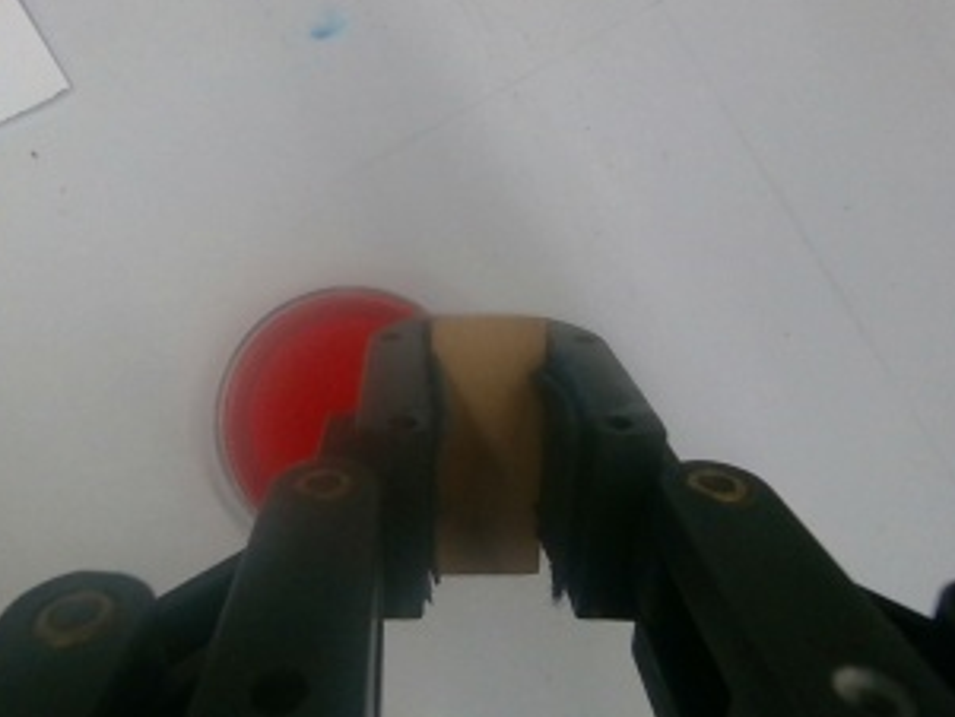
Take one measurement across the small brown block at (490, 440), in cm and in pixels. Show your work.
True size ≈ 3.6 cm
Endpoints: (490, 315), (490, 572)
Size in pixels = 572 − 315 = 257 px
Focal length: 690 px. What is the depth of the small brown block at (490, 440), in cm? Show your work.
Depth = focal length × true size ÷ size in pixels = 690 × 3.6 ÷ 257 = 9.7 cm
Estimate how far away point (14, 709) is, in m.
0.050
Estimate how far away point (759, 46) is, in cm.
26.7
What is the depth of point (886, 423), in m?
0.265
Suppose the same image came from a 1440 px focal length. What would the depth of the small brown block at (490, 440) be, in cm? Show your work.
Depth = focal length × true size ÷ size in pixels = 1440 × 3.6 ÷ 257 = 20.2 cm
